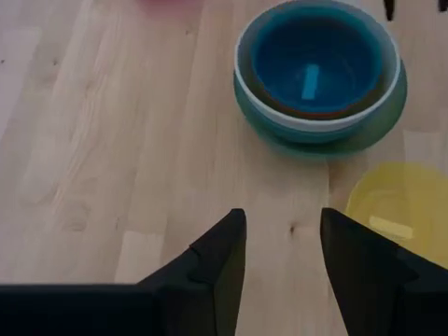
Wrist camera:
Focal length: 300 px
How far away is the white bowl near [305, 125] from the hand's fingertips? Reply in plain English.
That's about 16.0cm.
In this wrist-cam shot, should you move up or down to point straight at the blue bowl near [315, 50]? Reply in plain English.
The gripper should go up.
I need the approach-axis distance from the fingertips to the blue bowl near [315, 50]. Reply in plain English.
Approximately 24.2cm.
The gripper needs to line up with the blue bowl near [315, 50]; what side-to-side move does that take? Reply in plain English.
4.9cm right to line up with the blue bowl near [315, 50].
